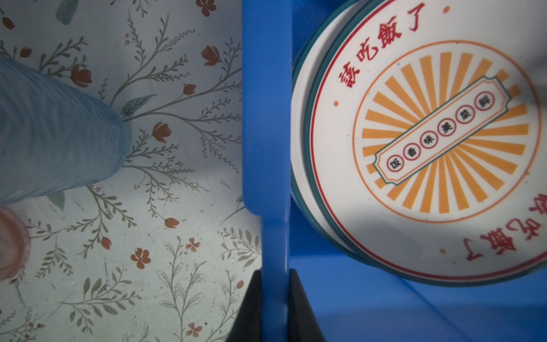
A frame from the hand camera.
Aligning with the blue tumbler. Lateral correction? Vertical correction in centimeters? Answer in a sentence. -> That's 11.5 cm to the left and 5.6 cm up.
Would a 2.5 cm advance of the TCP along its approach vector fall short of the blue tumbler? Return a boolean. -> True
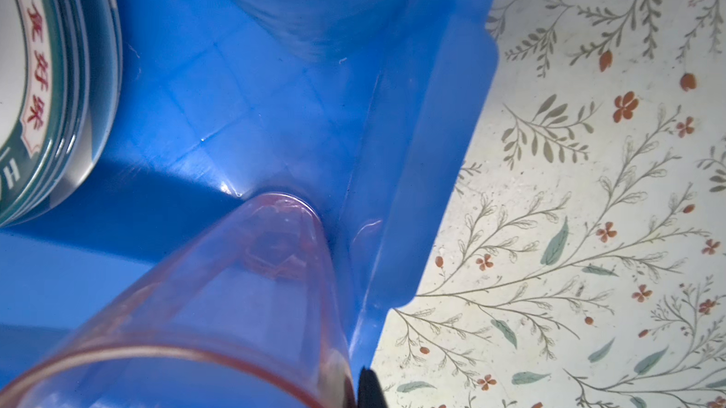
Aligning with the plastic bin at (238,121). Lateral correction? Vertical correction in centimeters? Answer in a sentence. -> That's 6.4 cm to the left and 5.0 cm up.
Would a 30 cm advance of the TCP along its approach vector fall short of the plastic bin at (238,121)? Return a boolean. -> False
